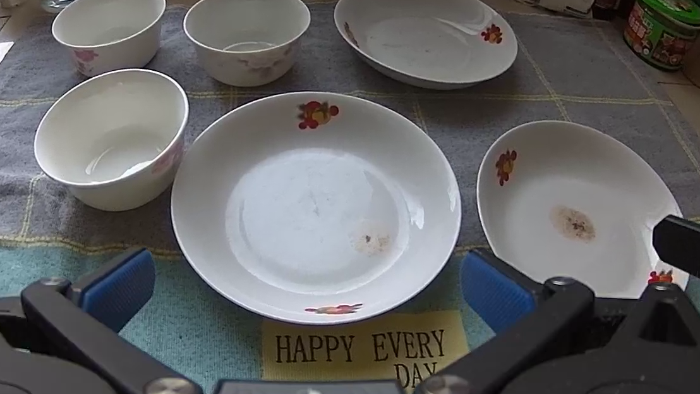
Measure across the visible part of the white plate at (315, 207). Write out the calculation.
Physical size ≈ 17.9 cm
Edge pixels: (171, 203), (460, 213)
Size in pixels = sqrt((460 - 171)^2 + (213 - 203)^2) = 289 px
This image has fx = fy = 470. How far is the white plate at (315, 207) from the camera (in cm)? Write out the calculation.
Depth = focal length * physical size / size in pixels = 470 * 17.9 / 289 = 29.1 cm
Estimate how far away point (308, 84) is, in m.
0.414
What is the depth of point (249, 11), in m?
0.436
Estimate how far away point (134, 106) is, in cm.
33.8
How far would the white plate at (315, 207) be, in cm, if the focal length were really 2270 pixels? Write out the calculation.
Depth = focal length * physical size / size in pixels = 2270 * 17.9 / 289 = 140.6 cm
